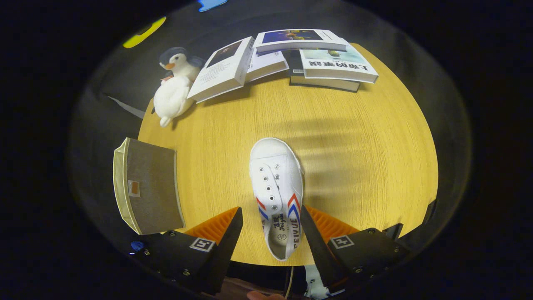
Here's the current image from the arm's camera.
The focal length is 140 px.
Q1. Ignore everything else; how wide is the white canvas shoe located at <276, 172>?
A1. Approximately 7.2 centimetres

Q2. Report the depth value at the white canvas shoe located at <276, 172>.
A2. Approximately 20.5 centimetres

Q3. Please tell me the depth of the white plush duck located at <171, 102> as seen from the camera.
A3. Approximately 29.2 centimetres

